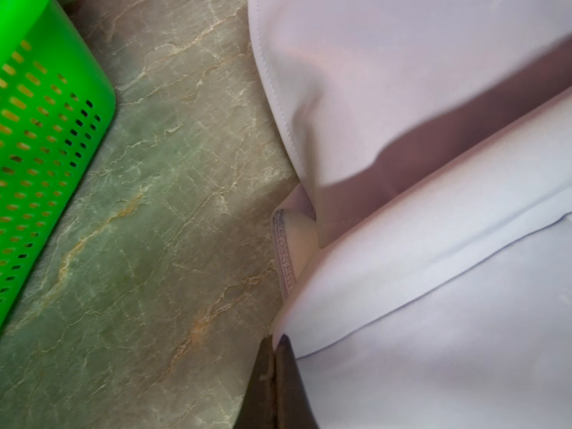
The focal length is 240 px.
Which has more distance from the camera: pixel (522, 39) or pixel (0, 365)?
pixel (0, 365)
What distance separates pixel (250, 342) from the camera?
approximately 15.2 cm
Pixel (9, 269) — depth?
approximately 14.7 cm
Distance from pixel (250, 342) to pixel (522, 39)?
approximately 22.6 cm
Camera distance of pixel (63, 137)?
approximately 15.1 cm
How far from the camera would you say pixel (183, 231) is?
approximately 17.1 cm
